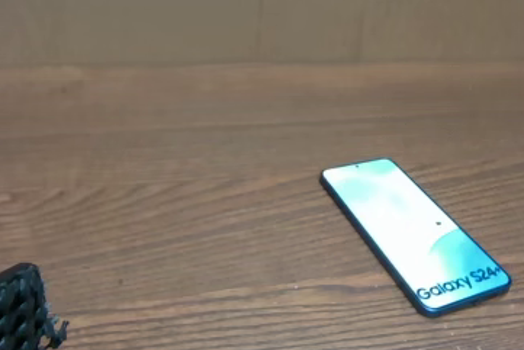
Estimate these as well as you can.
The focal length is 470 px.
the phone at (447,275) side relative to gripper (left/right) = Right.
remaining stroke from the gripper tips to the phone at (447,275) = 17.3cm.
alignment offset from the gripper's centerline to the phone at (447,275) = 11.7cm to the right, 16.3cm down.
